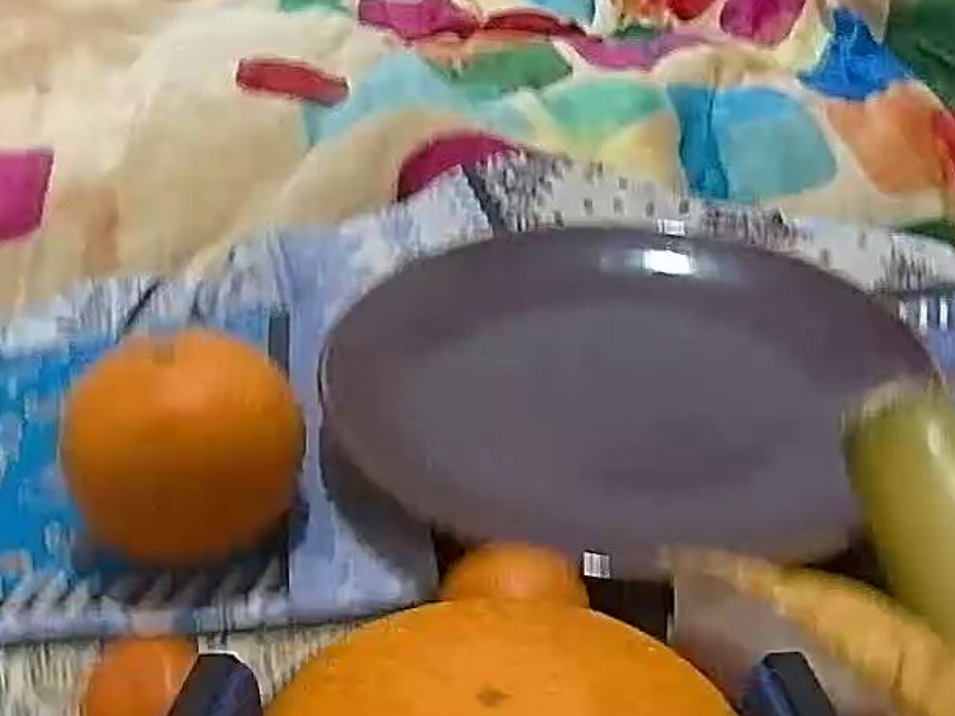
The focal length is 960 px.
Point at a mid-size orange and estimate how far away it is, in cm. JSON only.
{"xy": [183, 444], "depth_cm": 22.6}
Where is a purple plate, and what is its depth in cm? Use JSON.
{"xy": [597, 390], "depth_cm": 30.2}
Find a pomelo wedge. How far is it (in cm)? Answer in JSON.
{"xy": [894, 687], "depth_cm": 14.7}
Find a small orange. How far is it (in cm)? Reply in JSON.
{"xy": [136, 694], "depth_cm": 18.2}
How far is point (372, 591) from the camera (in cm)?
24.2
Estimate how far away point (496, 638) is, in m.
0.10
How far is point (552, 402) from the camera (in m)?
0.30
